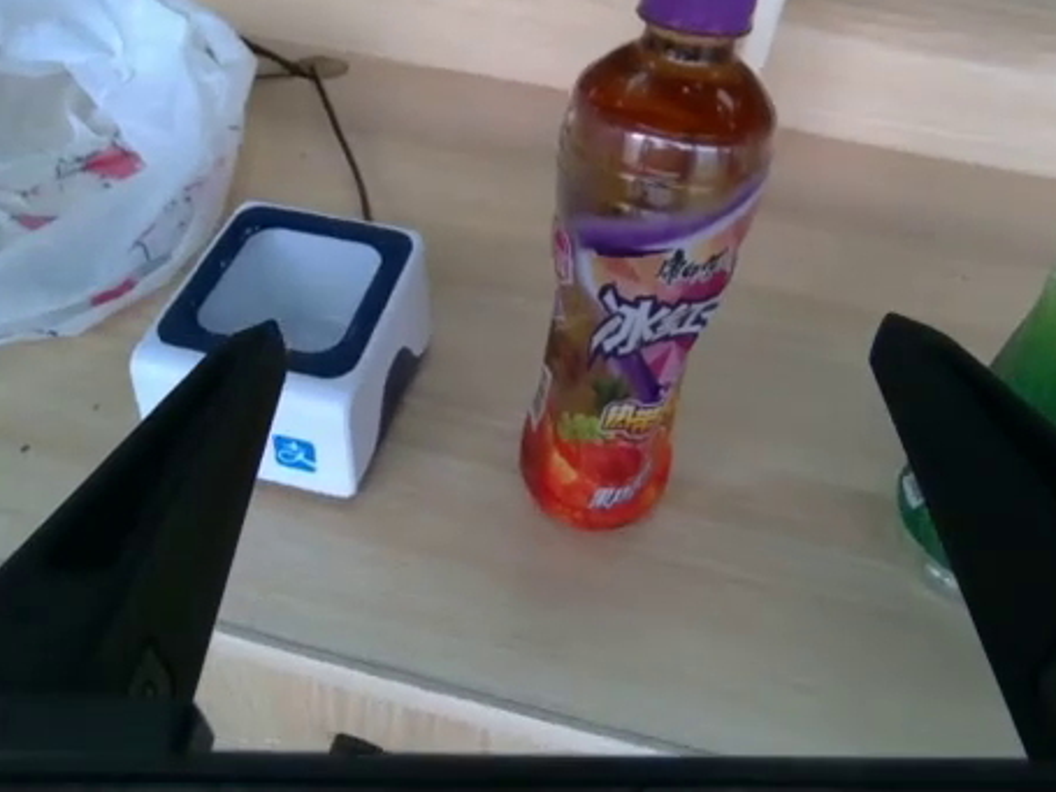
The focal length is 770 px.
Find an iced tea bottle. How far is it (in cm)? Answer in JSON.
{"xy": [667, 126], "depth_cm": 19.7}
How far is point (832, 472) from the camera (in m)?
0.370
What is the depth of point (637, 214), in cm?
20.9
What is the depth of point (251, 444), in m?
0.107
